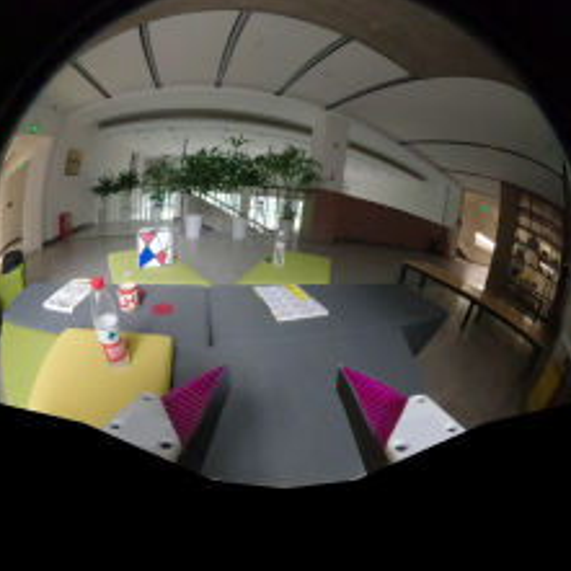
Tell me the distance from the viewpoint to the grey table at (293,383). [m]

It's about 0.55 metres away.

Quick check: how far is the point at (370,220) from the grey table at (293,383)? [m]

It's about 5.78 metres.

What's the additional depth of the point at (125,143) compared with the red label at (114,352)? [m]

Around 4.58 metres deeper.

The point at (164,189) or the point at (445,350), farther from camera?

The point at (164,189) is farther.

